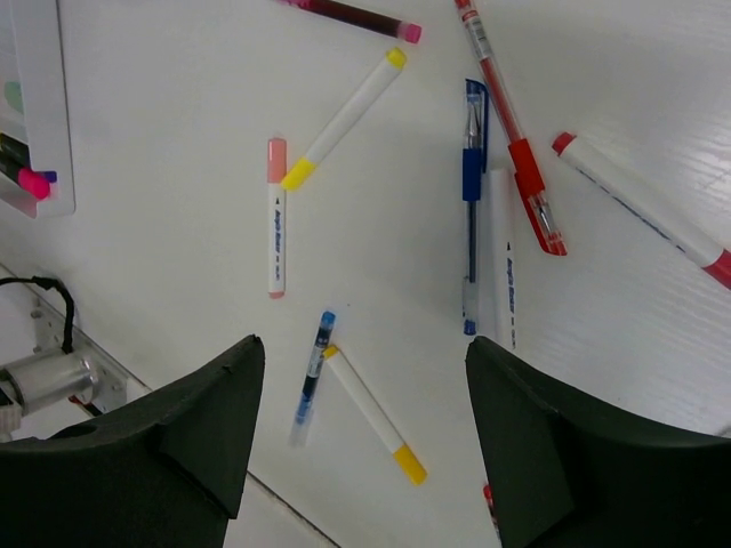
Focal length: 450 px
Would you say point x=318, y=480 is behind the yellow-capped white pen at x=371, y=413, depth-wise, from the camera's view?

Yes

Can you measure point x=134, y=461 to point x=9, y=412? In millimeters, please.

Around 565 mm

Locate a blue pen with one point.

x=313, y=375

